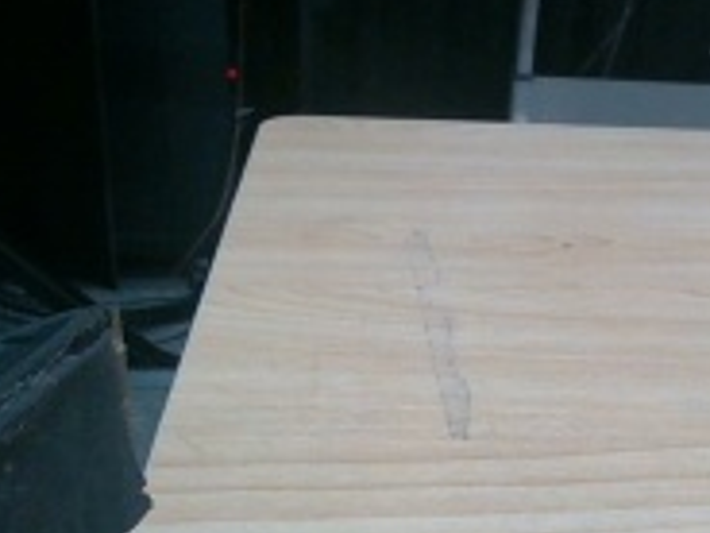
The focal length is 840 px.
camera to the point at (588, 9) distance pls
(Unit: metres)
Approx. 1.46 metres.
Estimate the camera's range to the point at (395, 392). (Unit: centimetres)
Approx. 28 centimetres.
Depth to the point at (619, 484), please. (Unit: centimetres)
Approx. 23 centimetres.
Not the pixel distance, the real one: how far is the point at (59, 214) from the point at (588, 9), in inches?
Approx. 38 inches.
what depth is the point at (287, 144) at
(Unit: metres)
Approx. 0.49 metres.
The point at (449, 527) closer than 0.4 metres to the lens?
Yep.
